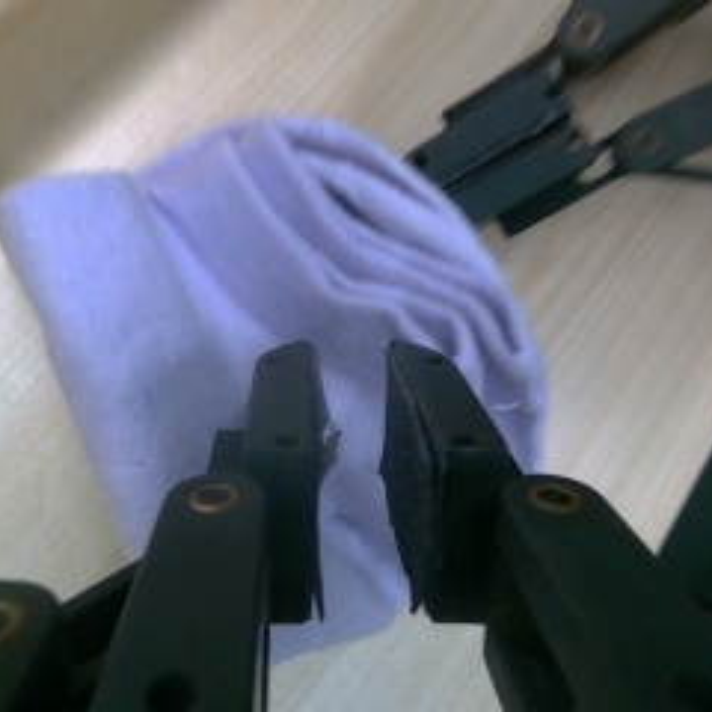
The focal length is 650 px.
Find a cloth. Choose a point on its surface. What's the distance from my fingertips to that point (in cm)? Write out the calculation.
Where the fingertips would meet: pixel (343, 398), depth ≈ 11.4 cm
Cloth: pixel (277, 238), depth ≈ 10.5 cm
Forward = object depth - fingertip depth = 10.5 - 11.4 = -0.9 cm
Right of the fingertips ≈ -1.1 cm
Down from the fingertips ≈ -2.6 cm
Distance = √(forward² + right² + down²) = √((-0.9)² + (-1.1)² + (-2.6)²) = 3.0 cm
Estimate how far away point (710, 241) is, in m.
0.179
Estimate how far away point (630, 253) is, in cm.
17.1
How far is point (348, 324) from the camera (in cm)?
10.6
